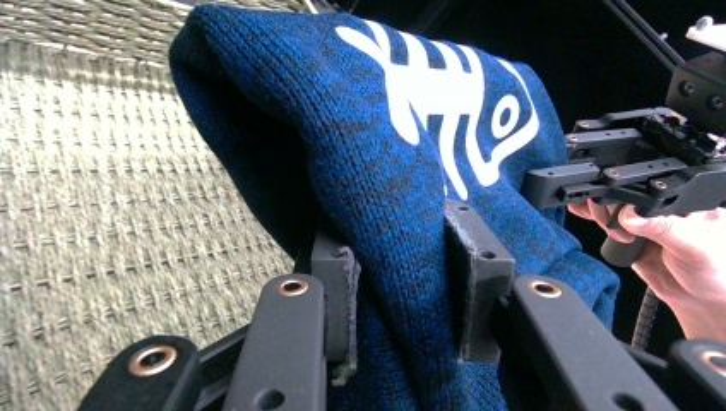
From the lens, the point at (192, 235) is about 27 cm away.
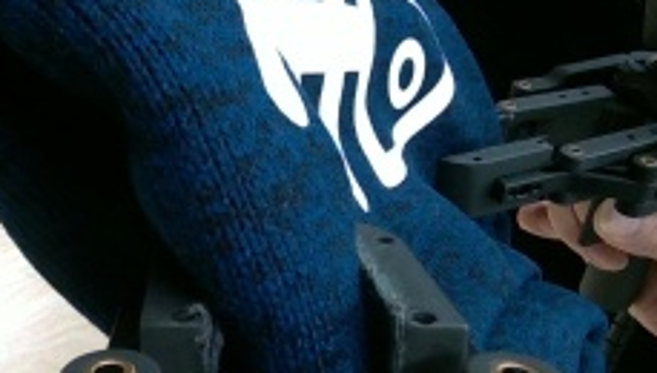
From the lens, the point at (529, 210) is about 31 cm away.
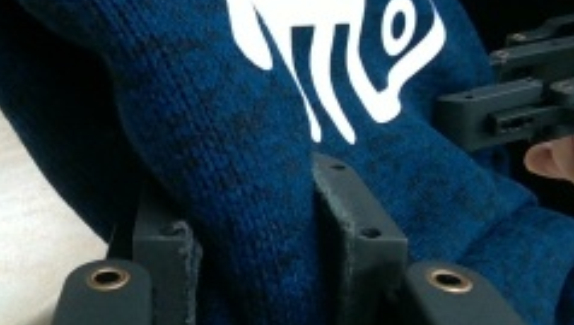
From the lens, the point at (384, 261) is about 8 cm away.
